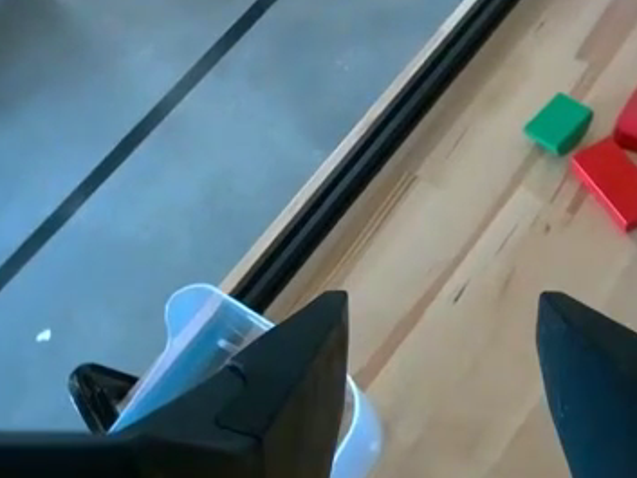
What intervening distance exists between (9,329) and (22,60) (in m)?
1.133

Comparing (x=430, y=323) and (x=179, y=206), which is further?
(x=179, y=206)

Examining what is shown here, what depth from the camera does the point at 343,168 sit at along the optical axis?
0.438m

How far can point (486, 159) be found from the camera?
40.8 cm

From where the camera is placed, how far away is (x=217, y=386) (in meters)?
0.071

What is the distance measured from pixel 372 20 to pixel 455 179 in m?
1.491

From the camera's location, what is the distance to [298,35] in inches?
73.06

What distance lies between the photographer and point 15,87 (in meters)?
2.278

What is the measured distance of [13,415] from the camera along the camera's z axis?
5.253ft

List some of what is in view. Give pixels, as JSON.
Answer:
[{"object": "clear bin", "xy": [219, 338]}]

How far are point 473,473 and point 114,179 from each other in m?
1.716

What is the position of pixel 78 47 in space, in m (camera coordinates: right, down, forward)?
(-0.869, -0.703, 2.249)

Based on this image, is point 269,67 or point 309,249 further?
point 269,67

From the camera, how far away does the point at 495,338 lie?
1.158 ft

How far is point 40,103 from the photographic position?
2.180m

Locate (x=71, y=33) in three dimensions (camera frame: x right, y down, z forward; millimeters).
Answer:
(-919, -776, 2309)

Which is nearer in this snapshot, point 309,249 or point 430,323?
point 430,323

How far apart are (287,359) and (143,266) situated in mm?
1654
